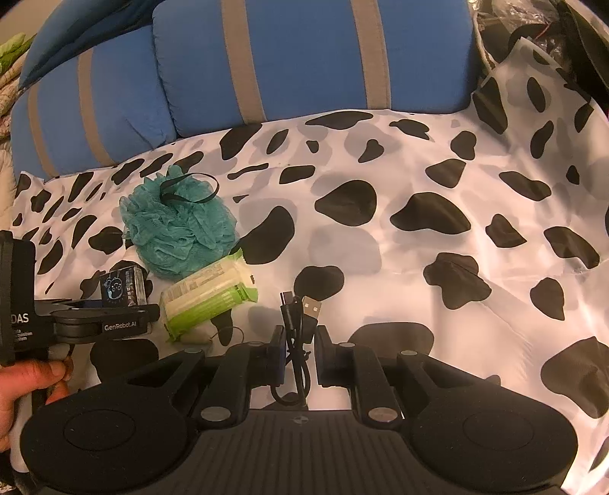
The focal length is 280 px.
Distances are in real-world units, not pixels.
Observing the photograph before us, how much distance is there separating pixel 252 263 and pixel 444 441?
0.267 m

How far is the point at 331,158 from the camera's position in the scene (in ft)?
1.205

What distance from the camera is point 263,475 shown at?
3.9 cm

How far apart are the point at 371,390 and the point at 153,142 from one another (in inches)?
24.42

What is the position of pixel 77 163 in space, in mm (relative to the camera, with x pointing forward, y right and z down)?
(523, -568, -257)

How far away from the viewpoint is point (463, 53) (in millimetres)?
314

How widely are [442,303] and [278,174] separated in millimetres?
276

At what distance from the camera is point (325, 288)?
0.244 meters

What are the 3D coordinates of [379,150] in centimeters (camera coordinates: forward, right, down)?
(33.8, 10.2, -14.7)

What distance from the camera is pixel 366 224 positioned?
0.293 m

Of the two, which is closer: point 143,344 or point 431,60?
point 143,344

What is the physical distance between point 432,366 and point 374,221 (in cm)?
23.2

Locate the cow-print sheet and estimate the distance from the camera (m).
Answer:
(418,171), 0.305 m

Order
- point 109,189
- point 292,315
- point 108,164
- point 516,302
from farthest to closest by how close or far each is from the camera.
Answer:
point 108,164 > point 109,189 > point 516,302 > point 292,315

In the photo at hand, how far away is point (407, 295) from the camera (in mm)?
226

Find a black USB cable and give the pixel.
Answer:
[299, 324]

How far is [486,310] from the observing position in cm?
19.3

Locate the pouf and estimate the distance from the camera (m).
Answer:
(178, 225), 0.251 m

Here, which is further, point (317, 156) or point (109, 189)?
point (109, 189)

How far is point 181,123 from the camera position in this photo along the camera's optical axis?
0.498m
